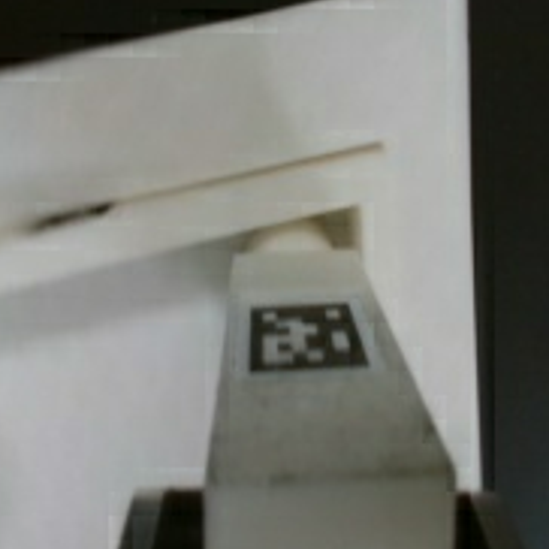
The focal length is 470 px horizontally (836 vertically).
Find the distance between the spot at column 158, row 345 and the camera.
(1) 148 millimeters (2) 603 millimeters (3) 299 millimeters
(1)
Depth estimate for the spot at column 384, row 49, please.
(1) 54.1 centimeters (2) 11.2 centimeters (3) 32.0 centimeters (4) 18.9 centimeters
(2)
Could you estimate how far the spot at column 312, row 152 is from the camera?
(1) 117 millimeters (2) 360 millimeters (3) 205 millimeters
(1)
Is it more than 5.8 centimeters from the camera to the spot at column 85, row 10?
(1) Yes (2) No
(1)
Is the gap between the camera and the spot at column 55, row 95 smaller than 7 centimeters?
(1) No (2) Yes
(1)
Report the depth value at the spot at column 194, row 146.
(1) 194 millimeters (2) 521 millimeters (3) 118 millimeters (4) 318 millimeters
(3)
